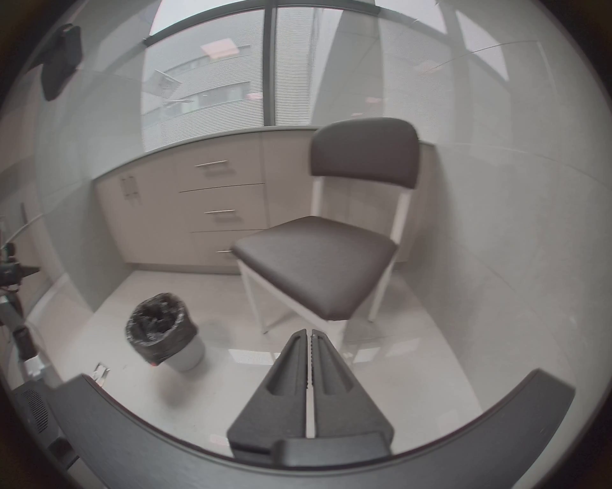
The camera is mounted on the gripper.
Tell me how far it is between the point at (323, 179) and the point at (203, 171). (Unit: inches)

approx. 21.3 inches

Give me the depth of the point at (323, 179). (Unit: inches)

approx. 24.8 inches

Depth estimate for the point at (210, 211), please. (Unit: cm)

approx. 73.6 centimeters

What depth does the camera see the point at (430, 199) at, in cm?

approx. 70.1 centimeters

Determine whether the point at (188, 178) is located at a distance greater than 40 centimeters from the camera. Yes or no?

yes

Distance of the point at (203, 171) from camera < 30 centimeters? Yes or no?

no

